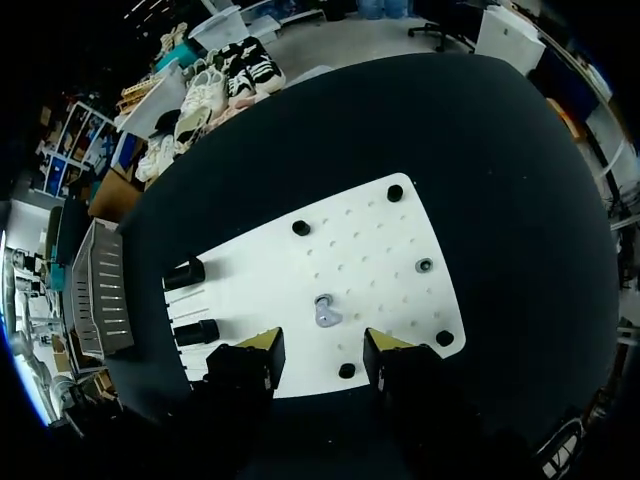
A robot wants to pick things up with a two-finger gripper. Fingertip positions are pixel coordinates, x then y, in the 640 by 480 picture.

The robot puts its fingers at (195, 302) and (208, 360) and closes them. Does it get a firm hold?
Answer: Yes

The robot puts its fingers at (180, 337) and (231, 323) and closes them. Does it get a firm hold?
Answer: Yes

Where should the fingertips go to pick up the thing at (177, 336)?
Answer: [[197, 312], [209, 351]]

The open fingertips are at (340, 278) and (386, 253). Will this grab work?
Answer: No

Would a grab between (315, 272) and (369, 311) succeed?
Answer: No

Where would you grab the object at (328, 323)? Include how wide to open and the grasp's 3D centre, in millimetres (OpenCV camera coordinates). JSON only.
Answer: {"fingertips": [[308, 317], [353, 295]], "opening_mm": 39, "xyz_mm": [5, 42, 154]}

